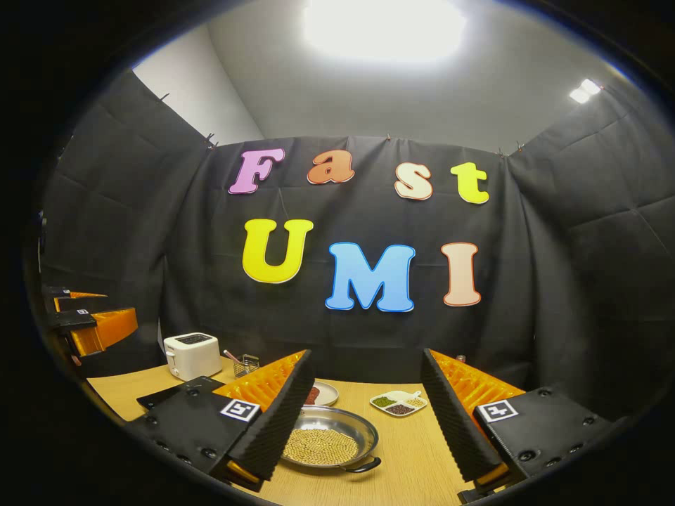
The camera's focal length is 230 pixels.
How far is the spot at pixel [241, 169] from where the picture was taken? Reply in plain English.
=> Somewhere near 1125 millimetres.
Checking: how far is the spot at pixel [241, 169] from the spot at pixel [283, 132]? Reply in plain English.
=> My estimate is 1871 millimetres.
Is the spot at pixel [221, 341] farther from the camera than the spot at pixel [545, 279], or is it the other way around? Reply in plain English.
=> The spot at pixel [221, 341].
How much distance separates the camera from the spot at pixel [556, 318]? Reply in plain English.
=> Somewhere near 493 millimetres.
Which one is more distant from the lens: the spot at pixel [283, 132] or the spot at pixel [304, 331]? Reply in plain English.
=> The spot at pixel [283, 132] lies farther out.
i need the depth for the spot at pixel [220, 298]
Reply in plain English.
=> 940 millimetres or so.
